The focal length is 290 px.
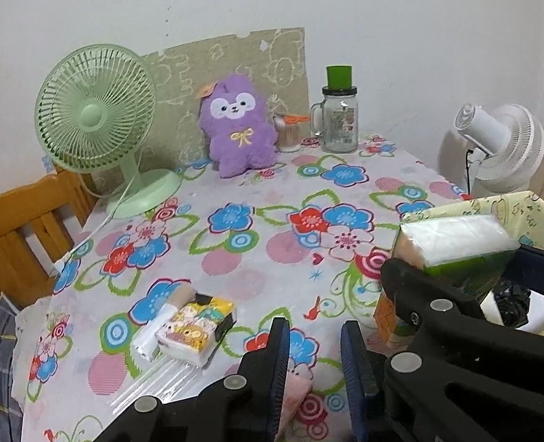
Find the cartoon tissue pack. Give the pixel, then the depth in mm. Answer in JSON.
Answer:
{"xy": [194, 333], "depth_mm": 243}

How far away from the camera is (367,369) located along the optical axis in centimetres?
7.2

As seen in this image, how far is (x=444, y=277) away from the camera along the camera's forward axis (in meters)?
0.099

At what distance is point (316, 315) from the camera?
0.284 meters

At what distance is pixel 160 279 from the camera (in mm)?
366

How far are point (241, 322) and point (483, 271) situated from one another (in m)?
0.243

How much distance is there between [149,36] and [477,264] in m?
0.701

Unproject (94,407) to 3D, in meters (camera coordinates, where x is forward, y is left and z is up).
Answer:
(0.218, 0.194, -0.182)

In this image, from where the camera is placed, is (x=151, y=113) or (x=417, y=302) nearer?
(x=417, y=302)

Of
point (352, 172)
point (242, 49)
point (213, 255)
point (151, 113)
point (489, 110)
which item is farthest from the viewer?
point (489, 110)

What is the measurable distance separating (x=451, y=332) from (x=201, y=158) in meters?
0.702

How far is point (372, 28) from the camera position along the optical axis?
60.1cm

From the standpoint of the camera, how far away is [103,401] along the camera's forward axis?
224 mm

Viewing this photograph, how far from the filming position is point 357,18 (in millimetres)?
582

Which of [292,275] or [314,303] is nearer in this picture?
[314,303]

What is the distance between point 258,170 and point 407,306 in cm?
52.8

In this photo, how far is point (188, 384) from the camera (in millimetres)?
238

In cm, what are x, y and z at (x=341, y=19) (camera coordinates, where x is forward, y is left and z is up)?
(58.0, -14.6, 49.7)
